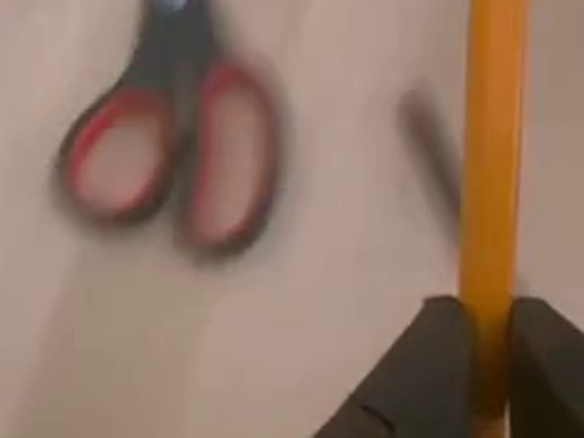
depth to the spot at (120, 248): 0.27 metres
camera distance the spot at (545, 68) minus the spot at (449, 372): 0.22 metres
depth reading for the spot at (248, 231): 0.27 metres
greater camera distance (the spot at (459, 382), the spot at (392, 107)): the spot at (392, 107)
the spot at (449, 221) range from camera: 0.28 metres
